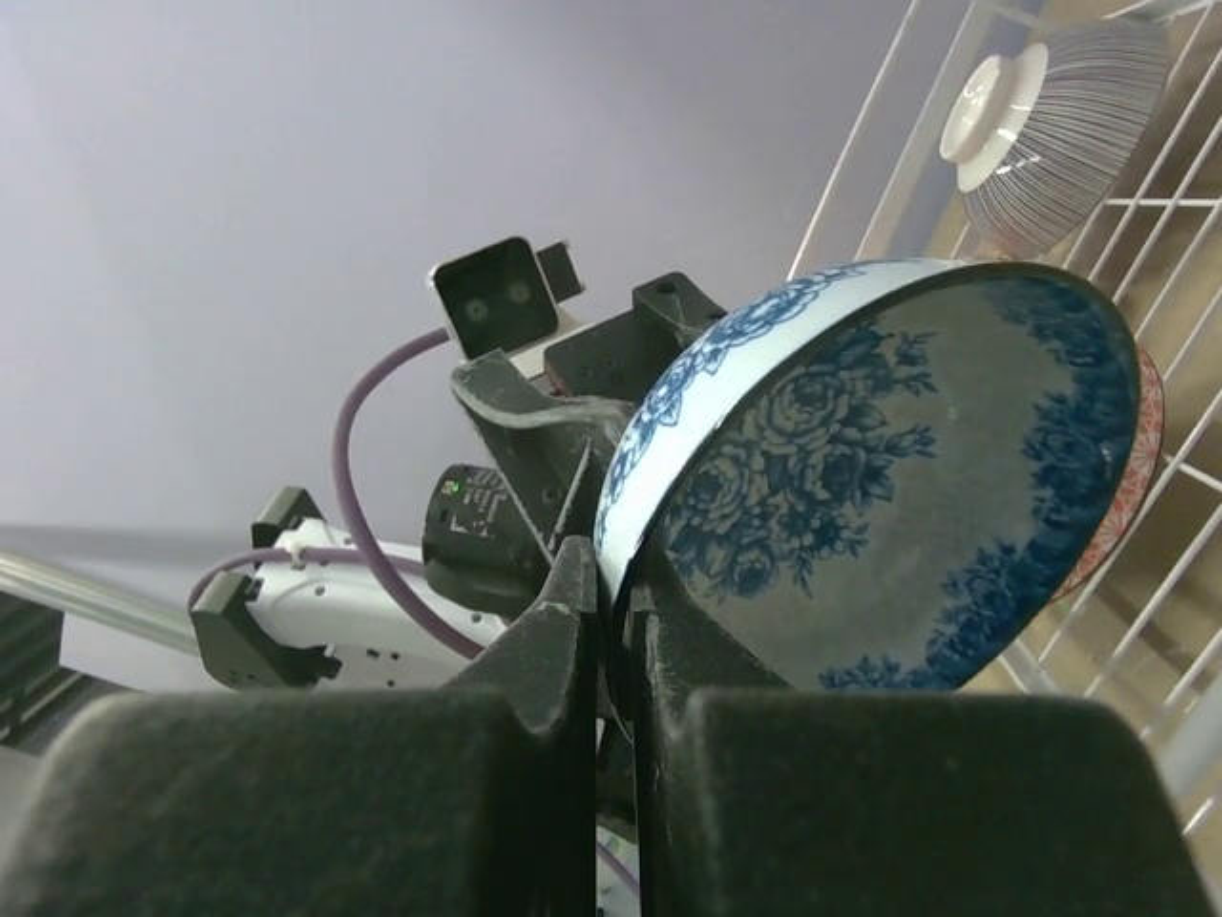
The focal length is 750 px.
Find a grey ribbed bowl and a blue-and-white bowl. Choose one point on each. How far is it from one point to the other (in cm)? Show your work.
Grey ribbed bowl: at (1104, 77), depth ≈ 31.5 cm
Blue-and-white bowl: at (875, 467), depth ≈ 17.0 cm
Offset in the image plane ≈ 22.2 cm
Depth offset = 31.5 − 17.0 = 14.5 cm
Straight-line distance = √(offset in the image plane² + depth offset²) = √(22.2² + 14.5²) = 26.5 cm
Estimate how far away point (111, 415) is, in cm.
81.3
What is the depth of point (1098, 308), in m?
0.126
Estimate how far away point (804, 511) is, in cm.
17.2
